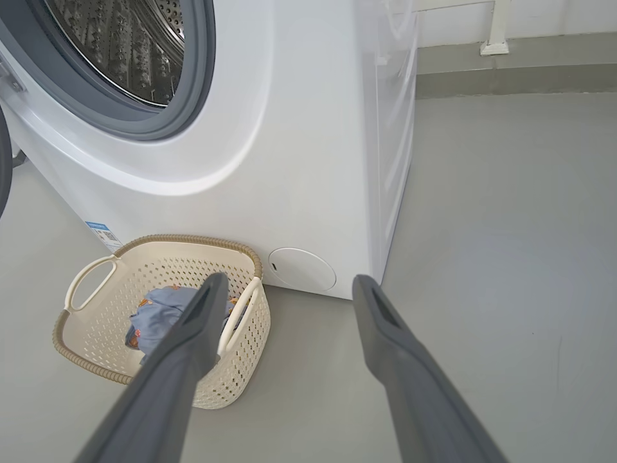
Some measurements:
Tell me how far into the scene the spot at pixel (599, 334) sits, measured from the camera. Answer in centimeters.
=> 41.1 centimetres
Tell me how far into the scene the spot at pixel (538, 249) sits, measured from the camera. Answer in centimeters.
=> 51.7 centimetres
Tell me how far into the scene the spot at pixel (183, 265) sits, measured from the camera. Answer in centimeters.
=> 53.2 centimetres
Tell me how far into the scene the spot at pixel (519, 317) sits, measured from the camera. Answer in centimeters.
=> 44.5 centimetres
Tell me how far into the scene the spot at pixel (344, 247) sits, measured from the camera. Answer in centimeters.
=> 40.1 centimetres
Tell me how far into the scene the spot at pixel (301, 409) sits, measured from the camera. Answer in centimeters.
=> 40.6 centimetres
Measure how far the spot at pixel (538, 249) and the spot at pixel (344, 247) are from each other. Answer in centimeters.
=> 33.1 centimetres
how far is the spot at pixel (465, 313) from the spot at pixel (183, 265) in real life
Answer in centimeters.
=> 44.1 centimetres
